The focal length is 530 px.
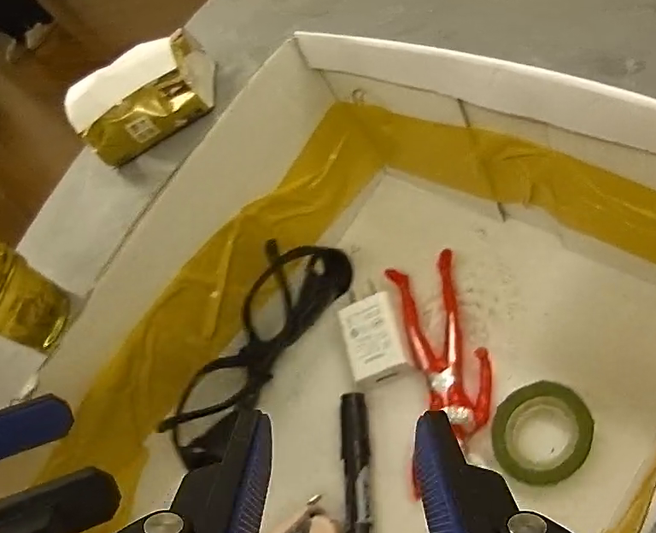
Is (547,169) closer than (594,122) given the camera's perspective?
No

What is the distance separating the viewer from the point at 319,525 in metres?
0.23

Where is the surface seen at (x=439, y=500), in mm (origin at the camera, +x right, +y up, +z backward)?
(21, -43, -90)

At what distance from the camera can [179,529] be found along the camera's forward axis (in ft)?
0.25

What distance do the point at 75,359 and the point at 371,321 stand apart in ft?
0.48

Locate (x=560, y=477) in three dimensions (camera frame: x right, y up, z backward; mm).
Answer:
(102, -92, -202)

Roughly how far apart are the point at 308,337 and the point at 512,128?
16.8 centimetres

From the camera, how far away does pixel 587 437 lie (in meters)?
0.20

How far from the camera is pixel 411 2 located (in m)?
0.42

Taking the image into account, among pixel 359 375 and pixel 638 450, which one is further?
pixel 359 375

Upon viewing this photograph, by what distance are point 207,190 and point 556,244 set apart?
0.590 ft

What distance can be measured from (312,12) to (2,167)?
229.9 cm

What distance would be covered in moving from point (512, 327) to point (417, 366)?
0.05 meters

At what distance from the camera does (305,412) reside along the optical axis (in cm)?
28.4

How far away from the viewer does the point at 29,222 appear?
67.84 inches

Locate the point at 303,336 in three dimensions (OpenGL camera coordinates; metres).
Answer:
(-0.014, -0.041, -0.307)

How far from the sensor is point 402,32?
408 mm

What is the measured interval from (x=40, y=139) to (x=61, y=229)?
6.188ft

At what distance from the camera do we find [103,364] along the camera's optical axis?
239 mm

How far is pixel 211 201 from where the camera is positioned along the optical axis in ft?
0.82

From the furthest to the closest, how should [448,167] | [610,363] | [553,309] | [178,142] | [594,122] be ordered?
[178,142] → [448,167] → [553,309] → [610,363] → [594,122]

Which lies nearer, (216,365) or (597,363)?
(597,363)

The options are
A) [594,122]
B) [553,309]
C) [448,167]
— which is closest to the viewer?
[594,122]
